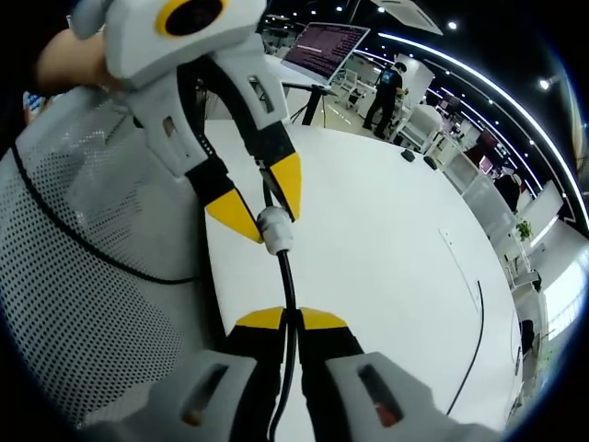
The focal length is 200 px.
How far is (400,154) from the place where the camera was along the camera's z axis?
732 millimetres

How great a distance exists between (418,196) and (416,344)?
0.460 m

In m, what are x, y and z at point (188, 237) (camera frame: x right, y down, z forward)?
(-0.145, 0.019, 0.238)

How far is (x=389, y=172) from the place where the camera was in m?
0.557

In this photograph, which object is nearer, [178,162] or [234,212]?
[178,162]

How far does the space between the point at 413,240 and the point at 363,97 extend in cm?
455.1

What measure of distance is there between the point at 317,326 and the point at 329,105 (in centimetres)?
442.9

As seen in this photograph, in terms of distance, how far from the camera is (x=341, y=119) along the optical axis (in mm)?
3201

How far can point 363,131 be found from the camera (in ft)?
10.283

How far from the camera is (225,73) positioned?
7.6cm

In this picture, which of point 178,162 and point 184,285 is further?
point 184,285

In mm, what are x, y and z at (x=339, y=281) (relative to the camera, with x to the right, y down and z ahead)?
(65, 85, 271)

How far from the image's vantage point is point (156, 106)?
0.066 meters

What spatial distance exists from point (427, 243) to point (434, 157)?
4.754 meters

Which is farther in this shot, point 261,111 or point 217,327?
point 217,327

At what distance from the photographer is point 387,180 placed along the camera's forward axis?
51.7 centimetres

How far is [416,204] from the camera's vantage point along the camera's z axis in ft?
1.610

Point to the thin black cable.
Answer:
(286,276)
